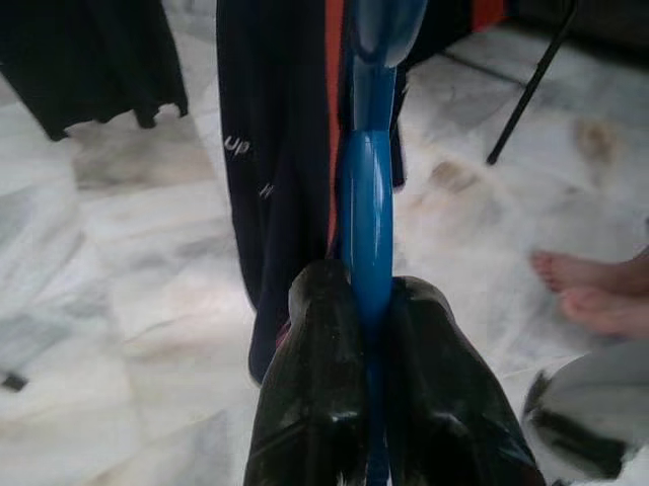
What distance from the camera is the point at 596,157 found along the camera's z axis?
1055 mm

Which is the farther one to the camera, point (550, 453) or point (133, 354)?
point (133, 354)

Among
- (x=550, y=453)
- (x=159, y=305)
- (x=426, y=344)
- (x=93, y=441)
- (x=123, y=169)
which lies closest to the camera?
(x=426, y=344)

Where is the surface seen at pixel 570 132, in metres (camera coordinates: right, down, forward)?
(0.655, -0.312, 1.098)

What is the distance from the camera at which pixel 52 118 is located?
0.87 m

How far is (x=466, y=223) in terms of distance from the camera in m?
0.95

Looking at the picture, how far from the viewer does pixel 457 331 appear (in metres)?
0.07

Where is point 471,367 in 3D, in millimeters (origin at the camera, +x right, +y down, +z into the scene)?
(22, 19, 63)

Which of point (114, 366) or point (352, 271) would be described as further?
point (114, 366)

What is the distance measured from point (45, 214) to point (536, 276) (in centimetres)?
111.3

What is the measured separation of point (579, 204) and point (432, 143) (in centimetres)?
38.3

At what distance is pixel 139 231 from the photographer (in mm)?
911

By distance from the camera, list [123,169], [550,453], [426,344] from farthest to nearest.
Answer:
[123,169], [550,453], [426,344]

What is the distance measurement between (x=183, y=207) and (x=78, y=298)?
28.6cm

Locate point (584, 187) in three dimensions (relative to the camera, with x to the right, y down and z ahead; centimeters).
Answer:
(63.5, -14.7, 100.6)

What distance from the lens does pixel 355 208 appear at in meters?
0.08

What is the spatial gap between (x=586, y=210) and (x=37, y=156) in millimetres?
1349

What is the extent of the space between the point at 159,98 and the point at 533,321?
3.063 feet

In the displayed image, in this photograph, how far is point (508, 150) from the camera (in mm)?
1059

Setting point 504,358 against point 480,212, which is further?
point 480,212

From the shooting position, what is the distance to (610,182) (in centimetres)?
101.5

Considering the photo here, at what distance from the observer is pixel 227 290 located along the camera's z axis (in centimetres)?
85.3

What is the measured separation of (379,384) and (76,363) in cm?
87.4
